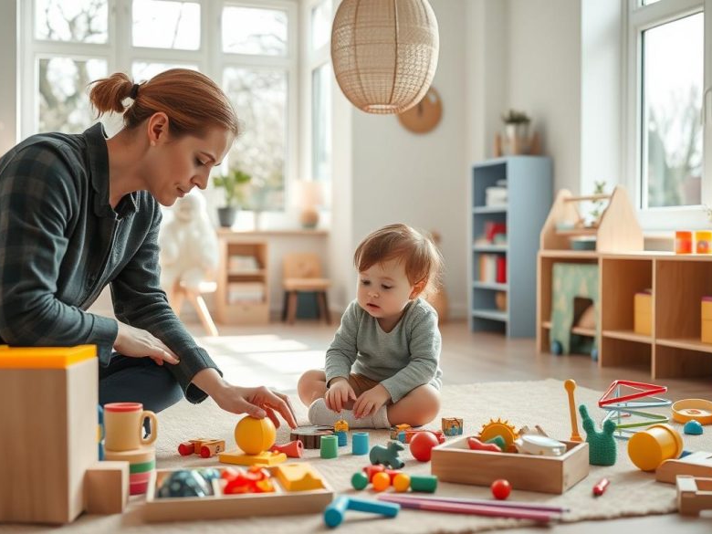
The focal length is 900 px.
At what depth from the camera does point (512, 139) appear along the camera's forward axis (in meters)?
5.35

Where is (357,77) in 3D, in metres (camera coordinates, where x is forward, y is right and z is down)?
(3.87, 0.01, -0.82)

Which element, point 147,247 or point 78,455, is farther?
point 147,247

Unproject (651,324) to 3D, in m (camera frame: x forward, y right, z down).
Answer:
(3.88, 1.27, 0.25)

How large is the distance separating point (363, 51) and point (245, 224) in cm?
314

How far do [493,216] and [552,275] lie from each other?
3.86ft

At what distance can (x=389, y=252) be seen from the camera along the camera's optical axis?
2399 millimetres

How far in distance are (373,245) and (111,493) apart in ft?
3.48

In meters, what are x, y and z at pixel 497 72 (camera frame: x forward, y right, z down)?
(5.83, 0.92, -1.26)

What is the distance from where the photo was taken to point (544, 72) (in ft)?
17.6

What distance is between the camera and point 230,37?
6823 mm

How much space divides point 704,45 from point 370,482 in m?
3.30

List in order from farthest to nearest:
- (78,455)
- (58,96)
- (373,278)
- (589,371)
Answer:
(58,96), (589,371), (373,278), (78,455)

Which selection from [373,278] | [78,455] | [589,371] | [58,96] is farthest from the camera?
[58,96]

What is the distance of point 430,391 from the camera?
7.83 ft

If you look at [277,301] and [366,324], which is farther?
[277,301]

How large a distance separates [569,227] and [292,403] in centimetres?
230

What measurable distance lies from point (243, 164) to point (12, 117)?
194 centimetres

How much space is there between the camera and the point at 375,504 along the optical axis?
157 centimetres

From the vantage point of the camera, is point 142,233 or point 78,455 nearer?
point 78,455

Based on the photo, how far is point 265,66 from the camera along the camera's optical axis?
6.93 metres

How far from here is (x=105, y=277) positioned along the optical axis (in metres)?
1.97

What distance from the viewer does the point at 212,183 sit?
6624 millimetres
